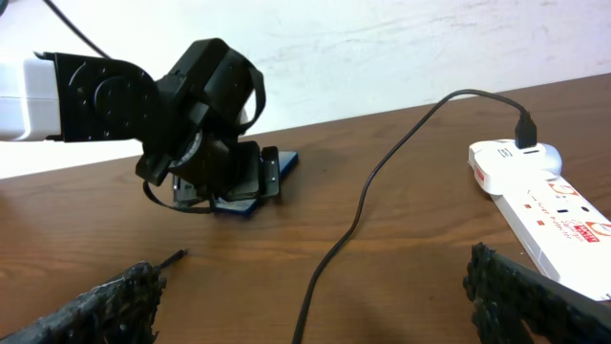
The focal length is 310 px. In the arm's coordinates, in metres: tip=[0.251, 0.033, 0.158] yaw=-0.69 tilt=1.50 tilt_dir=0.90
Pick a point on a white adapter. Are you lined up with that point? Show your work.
White adapter: at (560, 227)
Spot straight below the gripper: below the picture
Gap right in the picture: about 0.179 m
Gap up in the picture: about 0.128 m
Picture right, in the arm's axes = (cos(yaw), sin(yaw)) = (cos(-0.69), sin(-0.69)) = (0.771, -0.637)
Picture up, in the arm's axes = (-sin(yaw), cos(yaw)) = (0.637, 0.771)
Move = gap right * picture right + gap up * picture up = 0.179 * (0.771, -0.637) + 0.128 * (0.637, 0.771) = (0.220, -0.015) m
Goal = tip + move = (0.251, 0.033) + (0.220, -0.015) = (0.471, 0.018) m
Distance to move = sqrt(0.220^2 + (-0.015)^2) = 0.221 m
Lined up (within 0.02 m)? 0.221 >= 0.02, so no
